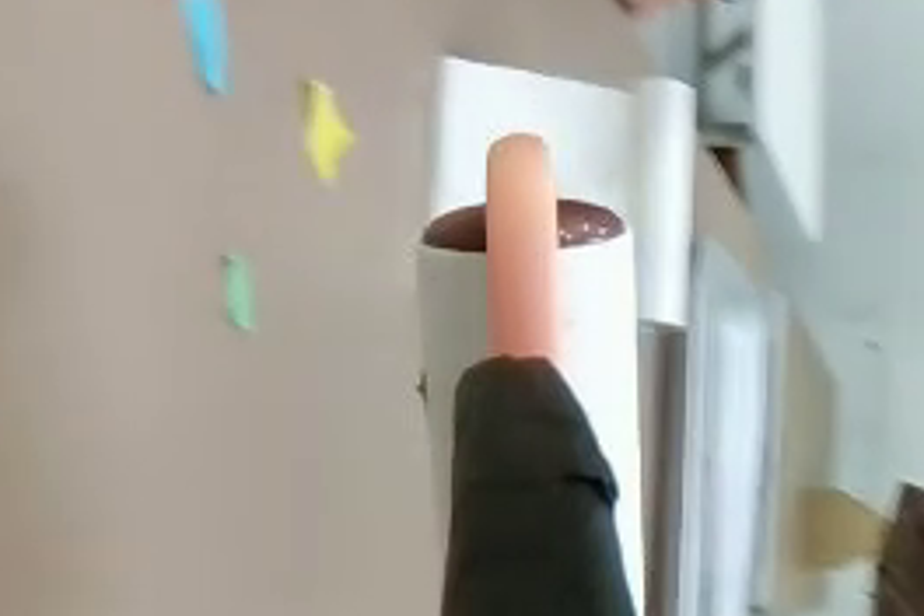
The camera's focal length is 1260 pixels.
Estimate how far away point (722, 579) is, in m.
1.141
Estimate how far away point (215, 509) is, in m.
0.368
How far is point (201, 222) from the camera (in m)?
0.355
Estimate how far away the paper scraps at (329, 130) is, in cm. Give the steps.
True size ≈ 3.3 cm
Edge pixels: (329, 85), (329, 180)
Size in pixels = 180 - 85 = 95 px
Distance = focal length × true size / size in pixels = 1260 × 3.3 / 95 = 43.8 cm
